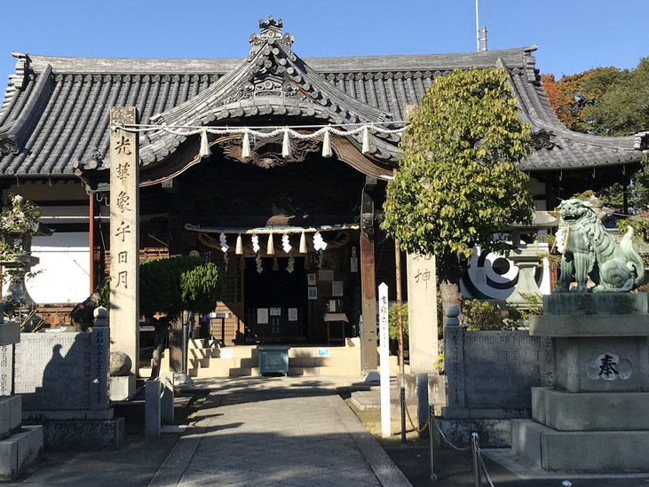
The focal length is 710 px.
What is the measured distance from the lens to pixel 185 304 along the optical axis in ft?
46.1

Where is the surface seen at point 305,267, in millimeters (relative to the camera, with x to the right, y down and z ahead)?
(-588, 728, 21614)

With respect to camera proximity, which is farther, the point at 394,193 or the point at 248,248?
the point at 248,248

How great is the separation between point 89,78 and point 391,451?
63.0 ft

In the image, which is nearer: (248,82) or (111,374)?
(111,374)

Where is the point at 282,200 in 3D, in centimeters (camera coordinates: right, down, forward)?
(-115, -116, 1915)

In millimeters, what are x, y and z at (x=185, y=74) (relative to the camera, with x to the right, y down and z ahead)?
(-4992, -6108, 24963)

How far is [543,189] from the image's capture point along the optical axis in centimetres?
2032

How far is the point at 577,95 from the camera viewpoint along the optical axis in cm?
4040

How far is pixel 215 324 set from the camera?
21.0 m

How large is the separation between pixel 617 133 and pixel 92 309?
2238cm

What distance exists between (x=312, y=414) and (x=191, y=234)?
784 centimetres

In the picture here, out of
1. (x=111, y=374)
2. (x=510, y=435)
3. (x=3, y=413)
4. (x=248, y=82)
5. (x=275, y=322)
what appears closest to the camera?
(x=3, y=413)

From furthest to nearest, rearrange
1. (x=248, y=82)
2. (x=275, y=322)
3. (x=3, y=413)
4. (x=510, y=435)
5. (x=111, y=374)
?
(x=275, y=322) > (x=248, y=82) > (x=111, y=374) > (x=510, y=435) > (x=3, y=413)

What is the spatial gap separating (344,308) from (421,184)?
10.0m

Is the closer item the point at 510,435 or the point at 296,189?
the point at 510,435

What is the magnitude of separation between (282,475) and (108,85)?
62.7ft

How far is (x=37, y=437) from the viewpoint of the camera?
9579 mm

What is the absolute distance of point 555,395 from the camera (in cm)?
915

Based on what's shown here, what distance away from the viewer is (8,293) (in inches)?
660

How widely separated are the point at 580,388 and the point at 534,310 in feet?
23.2

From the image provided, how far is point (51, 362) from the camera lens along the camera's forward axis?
10433 mm

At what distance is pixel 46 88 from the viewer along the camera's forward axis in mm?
23215
